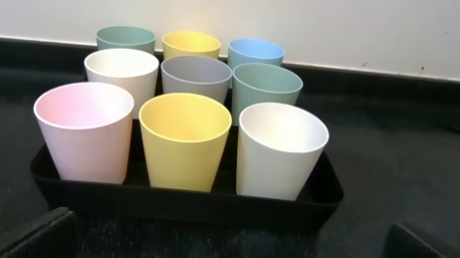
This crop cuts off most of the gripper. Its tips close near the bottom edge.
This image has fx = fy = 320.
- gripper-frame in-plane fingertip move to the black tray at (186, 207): left 3.1 cm / down 9.5 cm
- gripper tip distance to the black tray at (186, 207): 16.9 cm
